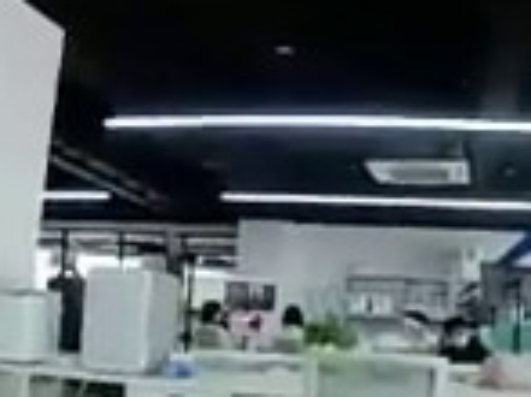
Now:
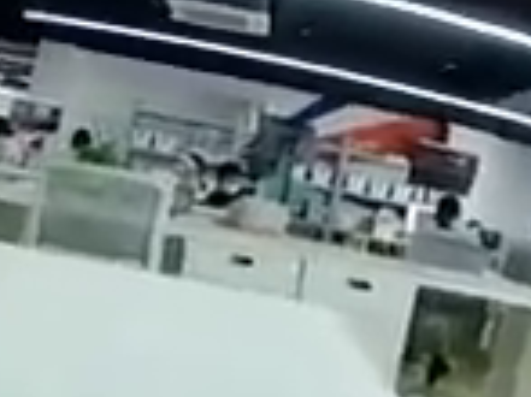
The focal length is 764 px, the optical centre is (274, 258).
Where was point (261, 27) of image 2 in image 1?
[463, 174]
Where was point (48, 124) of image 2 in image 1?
[264, 302]
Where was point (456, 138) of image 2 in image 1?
out of view
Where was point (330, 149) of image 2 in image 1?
out of view
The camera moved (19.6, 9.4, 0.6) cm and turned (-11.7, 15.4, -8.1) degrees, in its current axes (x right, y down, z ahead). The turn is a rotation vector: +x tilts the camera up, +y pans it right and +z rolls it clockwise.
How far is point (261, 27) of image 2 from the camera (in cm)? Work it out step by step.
Same point in image 1: (463, 174)
Lens distortion: too large to triangulate
Estimated depth ≈ 555.9 cm
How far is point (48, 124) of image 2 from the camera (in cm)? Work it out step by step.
Same point in image 1: (264, 302)
Lens distortion: too large to triangulate
Estimated depth ≈ 516.6 cm
